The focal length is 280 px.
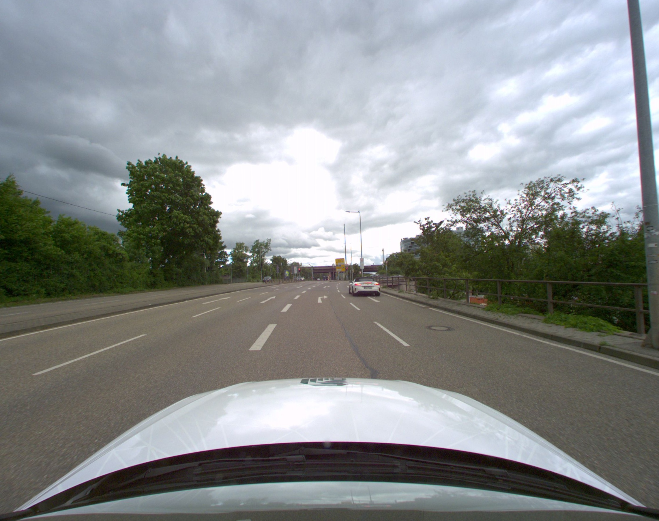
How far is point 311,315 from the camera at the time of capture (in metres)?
10.1

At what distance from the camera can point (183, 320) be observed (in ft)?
30.4

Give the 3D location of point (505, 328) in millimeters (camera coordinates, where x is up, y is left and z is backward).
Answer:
(-1800, -4667, -7562)

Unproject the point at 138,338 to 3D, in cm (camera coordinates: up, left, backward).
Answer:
(-191, 473, -667)

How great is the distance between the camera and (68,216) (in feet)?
68.6

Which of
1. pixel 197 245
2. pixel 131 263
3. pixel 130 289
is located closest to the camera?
pixel 130 289

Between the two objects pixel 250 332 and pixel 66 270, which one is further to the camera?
pixel 66 270

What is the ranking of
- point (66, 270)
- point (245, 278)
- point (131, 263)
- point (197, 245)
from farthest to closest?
point (245, 278) → point (197, 245) → point (131, 263) → point (66, 270)

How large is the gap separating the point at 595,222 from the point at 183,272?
41085mm

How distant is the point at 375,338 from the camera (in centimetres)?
653

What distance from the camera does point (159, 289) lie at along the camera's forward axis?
30679mm

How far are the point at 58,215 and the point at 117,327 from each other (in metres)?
18.8

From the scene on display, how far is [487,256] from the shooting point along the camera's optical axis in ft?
41.8

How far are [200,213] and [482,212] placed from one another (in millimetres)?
29875

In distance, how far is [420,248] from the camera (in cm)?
2149

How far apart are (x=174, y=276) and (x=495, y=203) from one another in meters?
35.9

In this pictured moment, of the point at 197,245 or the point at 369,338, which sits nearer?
the point at 369,338

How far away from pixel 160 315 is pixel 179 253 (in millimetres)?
30984

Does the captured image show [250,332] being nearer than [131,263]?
Yes

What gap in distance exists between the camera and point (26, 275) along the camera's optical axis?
17.1m

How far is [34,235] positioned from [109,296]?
20.4ft

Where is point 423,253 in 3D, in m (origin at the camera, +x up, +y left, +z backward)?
(0.45, -6.92, -21.19)

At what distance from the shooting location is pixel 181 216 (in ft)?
100
